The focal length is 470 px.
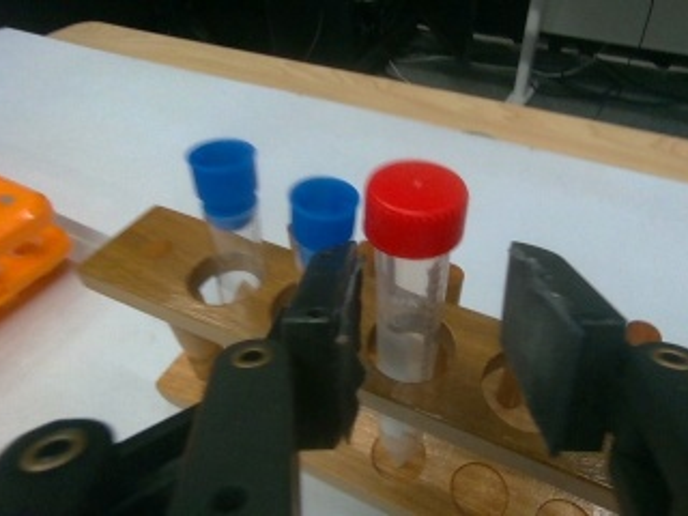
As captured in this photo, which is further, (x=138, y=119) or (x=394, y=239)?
(x=138, y=119)

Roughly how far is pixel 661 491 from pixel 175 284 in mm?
126

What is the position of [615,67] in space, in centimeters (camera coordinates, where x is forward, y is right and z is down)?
(176.9, 108.9, -76.3)

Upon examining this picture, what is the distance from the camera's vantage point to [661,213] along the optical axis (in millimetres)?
270

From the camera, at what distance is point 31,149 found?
37.2 centimetres

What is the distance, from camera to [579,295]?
7.2 centimetres

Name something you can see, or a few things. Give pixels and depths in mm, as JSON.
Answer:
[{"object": "wooden rack", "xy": [149, 259], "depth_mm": 150}, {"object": "red-capped tube", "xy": [416, 209], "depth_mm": 86}]

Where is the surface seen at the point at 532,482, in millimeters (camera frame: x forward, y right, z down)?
(158, 66, 79)

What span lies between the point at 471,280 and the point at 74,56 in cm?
47.5

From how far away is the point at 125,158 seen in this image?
0.355 meters

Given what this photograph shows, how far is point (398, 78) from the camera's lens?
1829 millimetres

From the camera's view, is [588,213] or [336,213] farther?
[588,213]

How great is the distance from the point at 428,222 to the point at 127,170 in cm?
31.2

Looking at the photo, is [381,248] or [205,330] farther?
[205,330]

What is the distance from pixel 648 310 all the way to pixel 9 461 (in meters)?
0.252

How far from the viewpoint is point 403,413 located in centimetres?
11.1

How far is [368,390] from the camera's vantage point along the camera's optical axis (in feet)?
0.371

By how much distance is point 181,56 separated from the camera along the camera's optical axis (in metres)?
0.532
